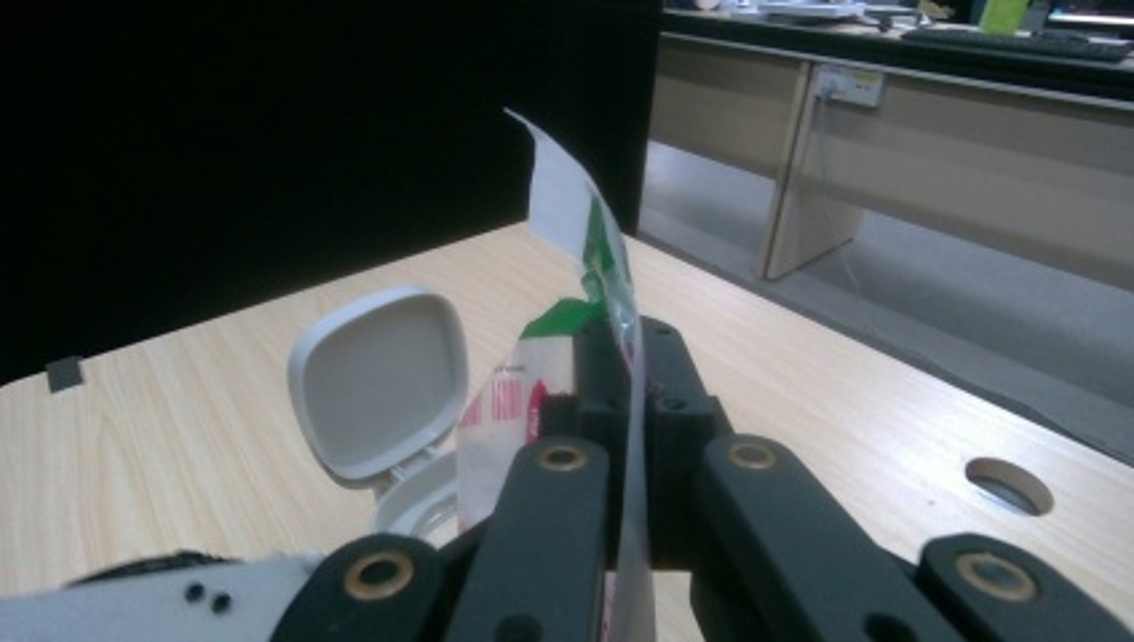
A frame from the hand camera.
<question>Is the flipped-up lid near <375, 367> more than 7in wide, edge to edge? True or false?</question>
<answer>false</answer>
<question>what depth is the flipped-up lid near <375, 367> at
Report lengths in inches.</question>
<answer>9.1in</answer>
